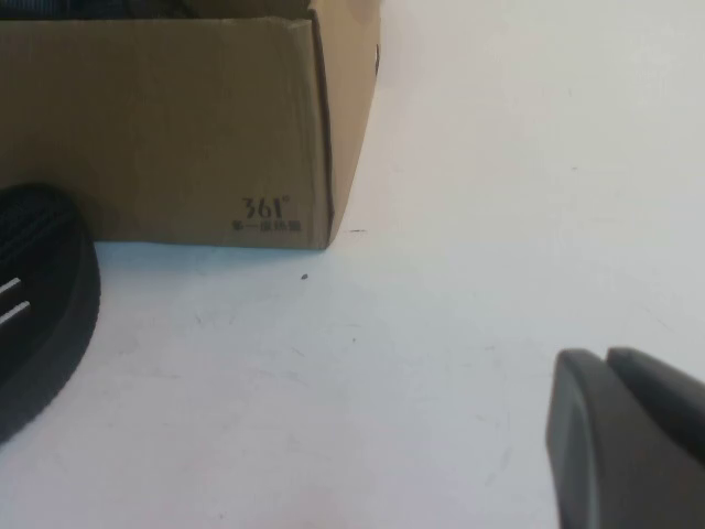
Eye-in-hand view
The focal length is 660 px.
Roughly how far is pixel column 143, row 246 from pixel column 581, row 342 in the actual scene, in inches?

9.1 inches

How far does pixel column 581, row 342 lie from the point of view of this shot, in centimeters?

29.3 centimeters

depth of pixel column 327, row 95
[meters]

0.299 meters

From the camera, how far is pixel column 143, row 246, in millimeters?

367 millimeters

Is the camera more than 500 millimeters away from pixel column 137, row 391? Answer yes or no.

no

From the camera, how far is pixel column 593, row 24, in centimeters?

57.4 centimeters

